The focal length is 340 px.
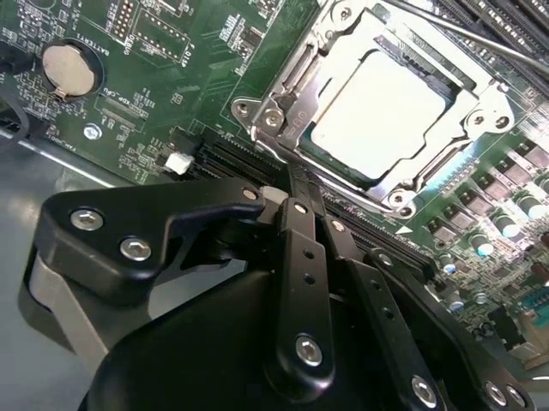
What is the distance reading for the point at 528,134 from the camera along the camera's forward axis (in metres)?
0.144

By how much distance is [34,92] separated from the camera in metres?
0.145

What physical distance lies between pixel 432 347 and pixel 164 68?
136mm

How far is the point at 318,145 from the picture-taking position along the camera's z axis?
0.469 feet

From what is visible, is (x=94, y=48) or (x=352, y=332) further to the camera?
(x=94, y=48)

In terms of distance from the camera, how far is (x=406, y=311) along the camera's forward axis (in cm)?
10.2

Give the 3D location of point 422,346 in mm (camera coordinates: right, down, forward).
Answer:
(43, 41, 96)

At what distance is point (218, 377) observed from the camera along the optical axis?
0.058m

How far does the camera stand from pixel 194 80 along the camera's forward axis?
139 millimetres

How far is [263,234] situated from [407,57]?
8.4 centimetres

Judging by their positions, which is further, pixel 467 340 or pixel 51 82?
pixel 51 82

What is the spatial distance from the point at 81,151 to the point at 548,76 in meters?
0.199

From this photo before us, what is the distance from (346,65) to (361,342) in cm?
9.6

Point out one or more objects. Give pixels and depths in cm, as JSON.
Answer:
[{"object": "cpu cover", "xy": [390, 98], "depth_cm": 13.1}, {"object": "round coin battery", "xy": [69, 69], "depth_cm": 13.3}]

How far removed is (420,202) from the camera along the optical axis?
16.6 cm

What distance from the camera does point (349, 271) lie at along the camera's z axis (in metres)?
0.097

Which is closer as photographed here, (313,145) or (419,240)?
(313,145)

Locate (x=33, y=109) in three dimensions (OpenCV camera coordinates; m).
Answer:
(-0.106, -0.042, 0.149)
